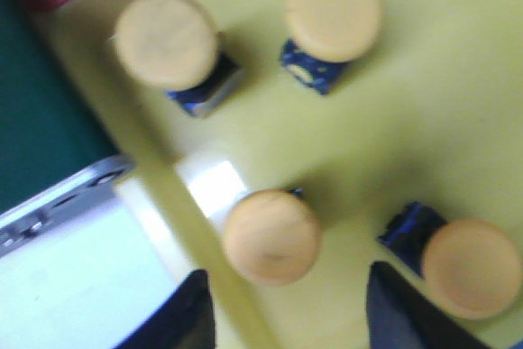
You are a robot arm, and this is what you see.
wrist-cam fingertip alignment to the yellow tray at column 433, row 116 ... 78mm right, then 16mm up
end effector approach offset of the yellow tray at column 433, row 116 ... 148mm
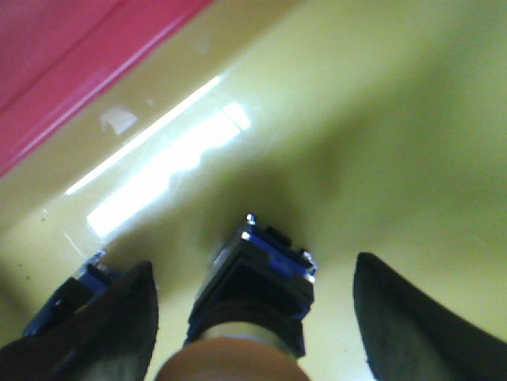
wrist-cam fingertip alignment to the button at column 264, row 274 ... 1mm right, then 2mm up
end effector approach offset of the red tray at column 55, row 64 ... 49mm
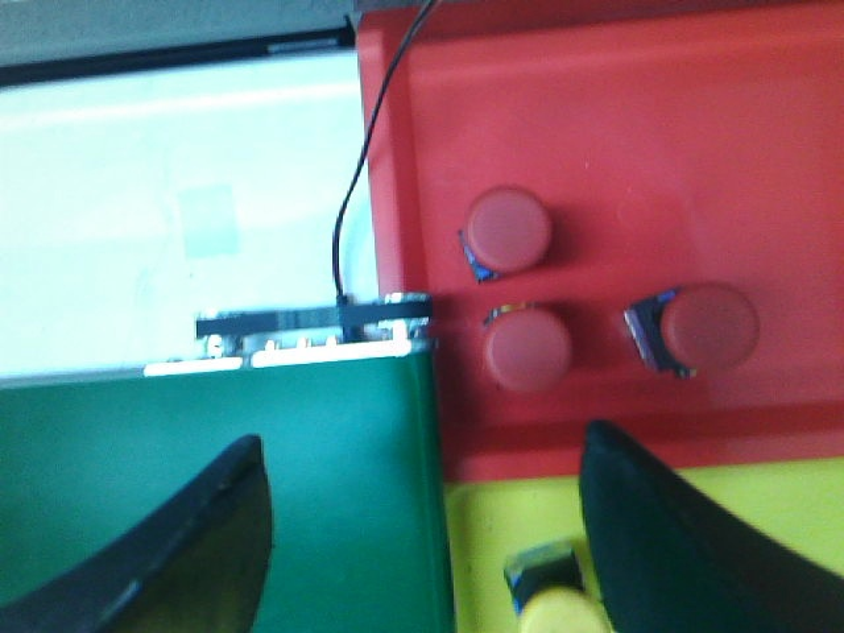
wrist-cam fingertip alignment to the yellow tray at column 488, row 529 ... 33mm right, then 162mm down
end effector approach offset of the yellow button at column 561, row 600 ... 110mm
